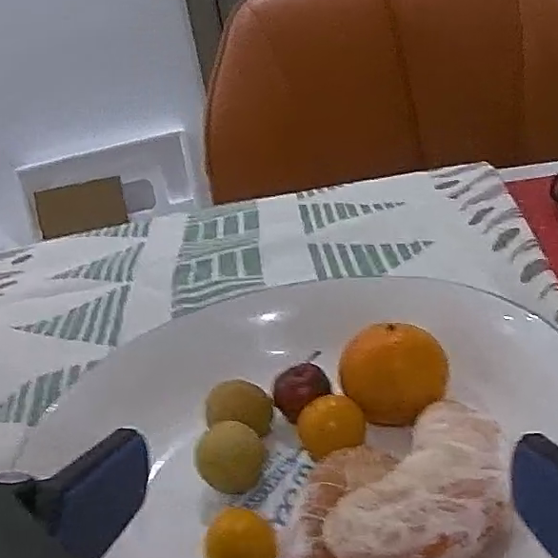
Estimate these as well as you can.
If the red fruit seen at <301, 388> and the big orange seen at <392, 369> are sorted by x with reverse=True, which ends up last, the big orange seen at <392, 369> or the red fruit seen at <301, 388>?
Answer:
the red fruit
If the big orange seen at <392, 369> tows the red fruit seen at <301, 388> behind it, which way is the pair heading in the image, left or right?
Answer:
right
